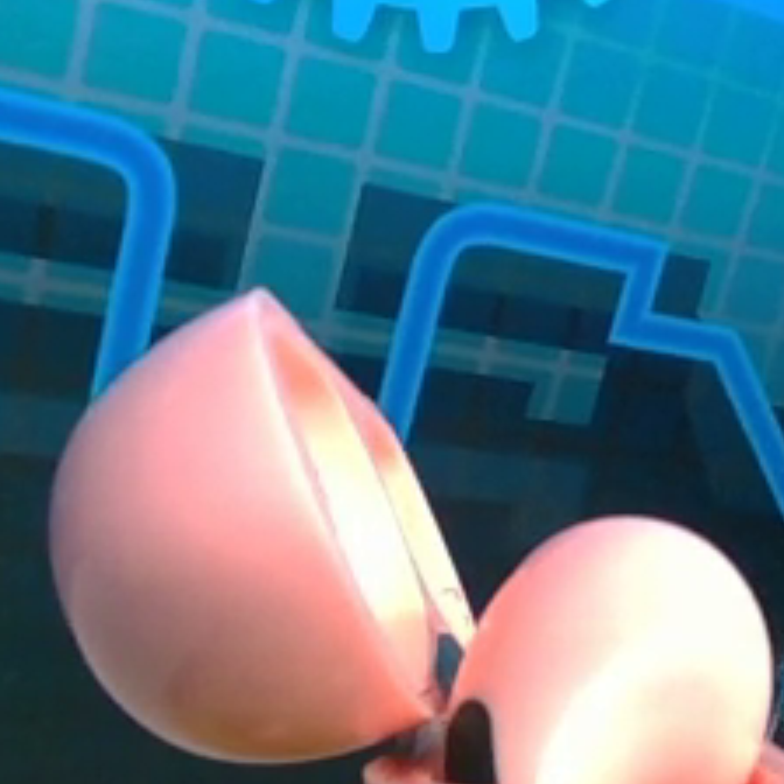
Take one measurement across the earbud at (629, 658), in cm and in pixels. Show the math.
Real size ≈ 1.5 cm
Opposite edges: (463, 658), (771, 658)
Size in the image = 771 - 463 = 308 px
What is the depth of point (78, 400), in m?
0.513
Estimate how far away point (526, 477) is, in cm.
62.1
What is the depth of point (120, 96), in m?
0.487
